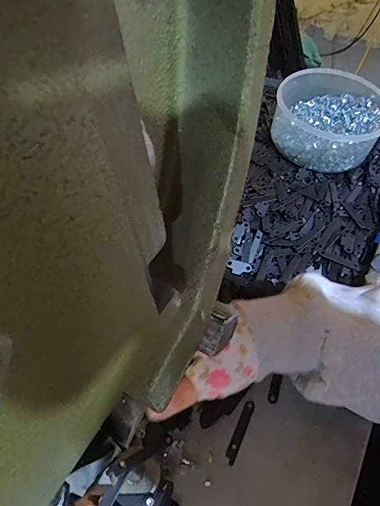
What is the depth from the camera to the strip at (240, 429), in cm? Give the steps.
Opposite edges: (251, 400), (227, 463)
Physical size across the view: about 5.8 cm
Size in pixels = sqrt((251 - 227)^2 + (463 - 400)^2) = 67 px
Focal length: about 370 px
Distance from the camera = focal length * physical size / size in pixels = 370 * 5.8 / 67 = 32.0 cm
